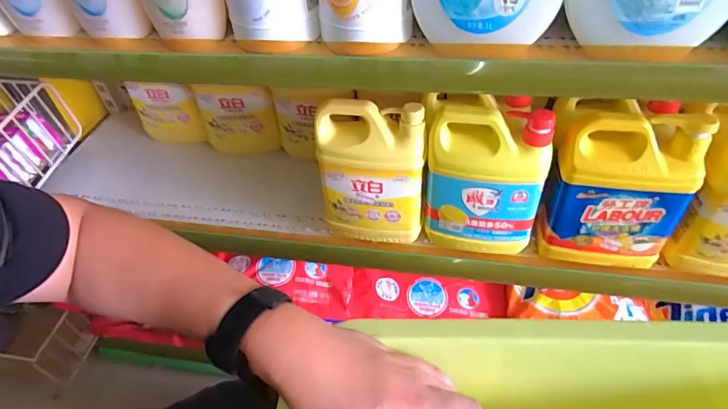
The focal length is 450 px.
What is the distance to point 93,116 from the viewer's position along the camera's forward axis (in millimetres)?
997

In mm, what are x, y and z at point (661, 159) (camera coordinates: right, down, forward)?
(331, -50, 507)

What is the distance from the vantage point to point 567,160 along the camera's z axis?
54.6cm

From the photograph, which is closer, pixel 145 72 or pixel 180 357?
pixel 145 72

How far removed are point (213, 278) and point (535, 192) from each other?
0.40 metres

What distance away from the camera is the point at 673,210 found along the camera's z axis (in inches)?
21.57

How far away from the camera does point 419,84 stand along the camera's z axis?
1.499 feet

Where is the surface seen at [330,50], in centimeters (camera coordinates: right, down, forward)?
(-3.5, -15.8, 45.6)

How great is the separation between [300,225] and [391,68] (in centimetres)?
34.5

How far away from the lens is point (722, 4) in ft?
1.23

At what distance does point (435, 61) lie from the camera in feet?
1.45

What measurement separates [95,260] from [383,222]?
381 mm

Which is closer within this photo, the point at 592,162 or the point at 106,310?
the point at 106,310

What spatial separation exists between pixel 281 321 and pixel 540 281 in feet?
1.50

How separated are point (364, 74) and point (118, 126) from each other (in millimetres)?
762

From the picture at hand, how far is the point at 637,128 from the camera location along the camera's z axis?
1.661ft

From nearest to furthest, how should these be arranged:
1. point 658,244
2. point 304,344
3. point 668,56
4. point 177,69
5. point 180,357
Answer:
point 304,344
point 668,56
point 177,69
point 658,244
point 180,357

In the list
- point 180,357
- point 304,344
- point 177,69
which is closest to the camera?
point 304,344

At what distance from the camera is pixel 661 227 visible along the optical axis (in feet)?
1.86

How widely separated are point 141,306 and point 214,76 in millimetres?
263

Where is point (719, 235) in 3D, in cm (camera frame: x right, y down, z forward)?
(43.3, 3.7, 55.7)

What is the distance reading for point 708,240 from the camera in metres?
0.57

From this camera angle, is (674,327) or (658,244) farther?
(658,244)
